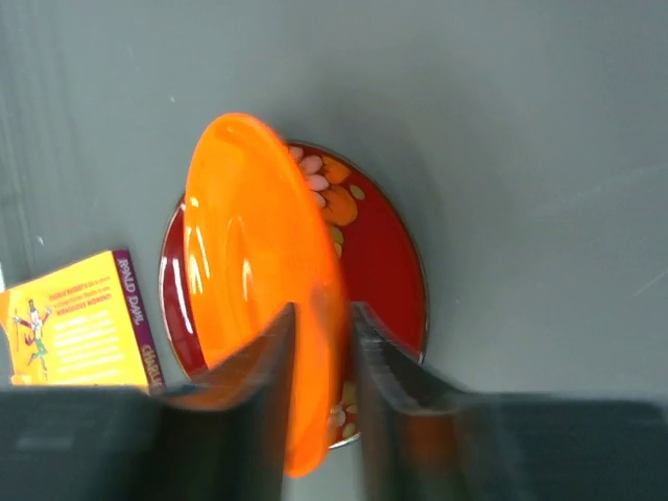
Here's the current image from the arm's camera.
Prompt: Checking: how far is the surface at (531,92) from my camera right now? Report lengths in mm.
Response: About 167 mm.

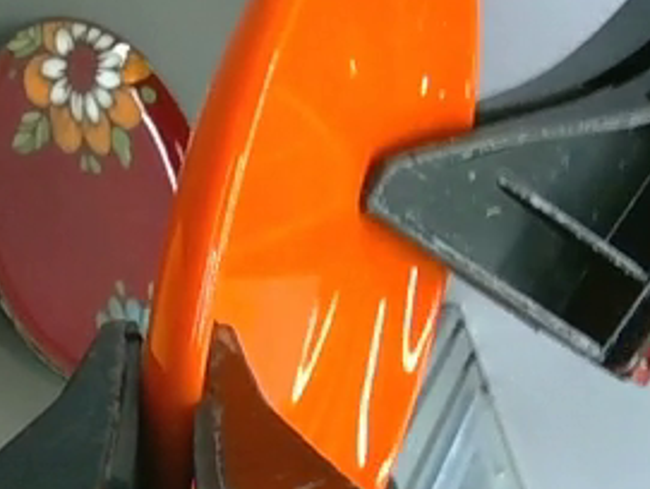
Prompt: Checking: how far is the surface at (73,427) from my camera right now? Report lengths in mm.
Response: About 96 mm.

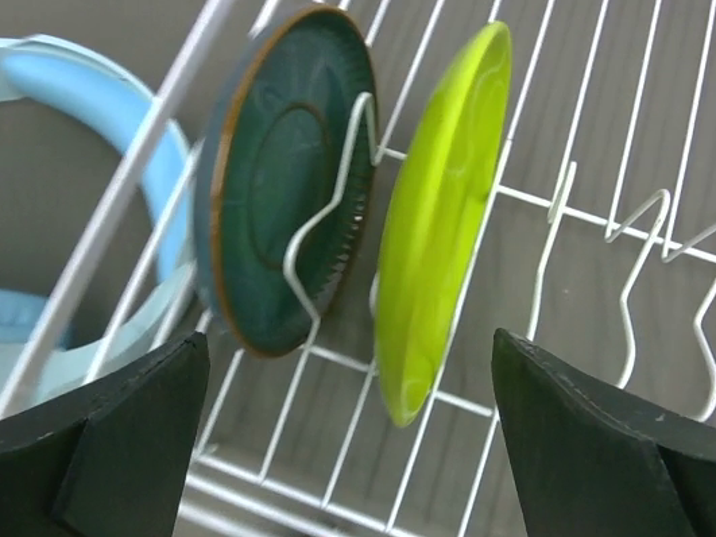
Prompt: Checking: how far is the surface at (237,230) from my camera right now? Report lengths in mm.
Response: About 175 mm.

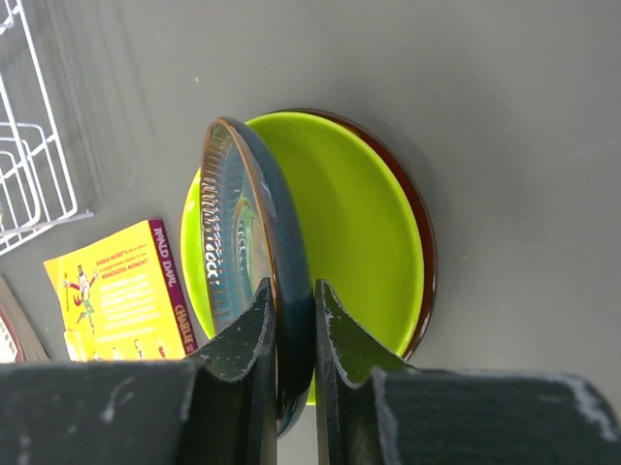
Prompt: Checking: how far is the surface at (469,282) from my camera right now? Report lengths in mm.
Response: About 180 mm.

